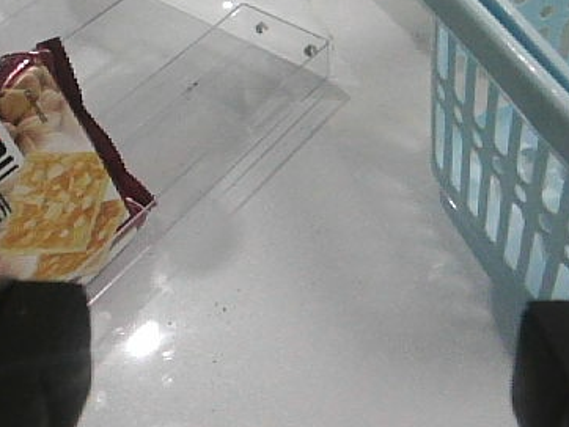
Tell me the distance from the viewpoint to the surface at column 278, row 319. [centimetres] Roughly is fine.
43
The surface at column 66, row 413 vs the surface at column 473, row 355: is the first one farther from the camera?
no
depth check: the surface at column 236, row 396 beyond the surface at column 415, row 146?
no
distance from camera to the surface at column 330, row 399? [centimetres] Roughly is fine.
40
Looking at this photo, what's the depth of the surface at column 85, row 209? [centimetres] Roughly is fine.
42
